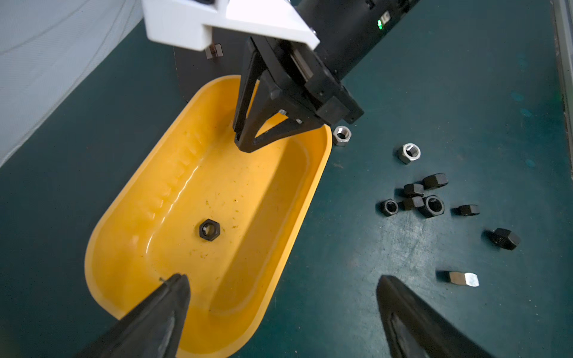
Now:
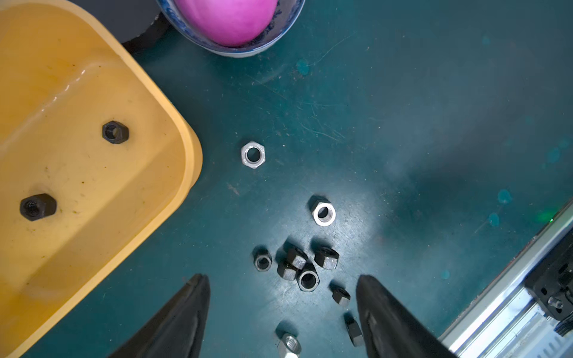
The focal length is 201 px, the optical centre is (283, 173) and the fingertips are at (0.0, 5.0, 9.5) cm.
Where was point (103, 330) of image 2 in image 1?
[285, 341]
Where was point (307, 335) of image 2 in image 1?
[467, 266]
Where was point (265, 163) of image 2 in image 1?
[349, 140]
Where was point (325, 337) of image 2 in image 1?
[484, 261]
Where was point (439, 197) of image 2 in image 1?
[476, 114]
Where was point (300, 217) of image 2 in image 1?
[395, 165]
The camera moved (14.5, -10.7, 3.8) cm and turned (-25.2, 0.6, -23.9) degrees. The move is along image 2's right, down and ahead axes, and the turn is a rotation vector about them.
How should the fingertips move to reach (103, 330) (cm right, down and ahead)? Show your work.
In image 1: (285, 341)
Lens distortion: small
Without the rotation = (285, 341) rotated by (25.2, -0.6, 23.9) degrees = (244, 217)
Disparity in x = 244 - 103 = 141 px
Pixels from centre = 244 - 283 = -39 px
Depth = (focal length * move right - pixels from centre * move ahead) / disparity = (201 * 14.5 - (-39) * 3.8) / 141 = (2914.5 - (-148.2)) / 141 = 3062.7 / 141 = 21.7 cm
Right of the camera: about -19.6 cm
Down from the camera: about 16.0 cm
From the fingertips = (right, down, depth) - fingertips = (-19.6, 16.0, 21.7) - (0.0, 5.0, 9.5) = (-19.6, 11.0, 12.2) cm
If I closed now, would that point be between the fingertips? no
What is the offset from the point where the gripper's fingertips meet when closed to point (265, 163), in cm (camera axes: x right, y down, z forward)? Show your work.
In image 1: (349, 140)
Lens distortion: small
Without the rotation = (349, 140) rotated by (25.2, -0.6, 23.9) degrees = (386, 76)
Disparity in x = 386 - 265 = 121 px
Pixels from centre = 386 - 283 = 103 px
Depth = (focal length * move right - pixels from centre * move ahead) / disparity = (201 * 14.5 - 103 * 3.8) / 121 = (2914.5 - 391.4) / 121 = 2523.1 / 121 = 20.9 cm
Right of the camera = (x - centre x) * depth / focal length = (265 - 283) * 20.9 / 201 = -1.9 cm
Down from the camera = (y - centre y) * depth / focal length = (163 - 173) * 20.9 / 201 = -1.0 cm
From the fingertips = (right, down, depth) - fingertips = (-1.9, -1.0, 20.9) - (0.0, 5.0, 9.5) = (-1.9, -6.0, 11.4) cm
If I closed now, would that point be between the fingertips? no
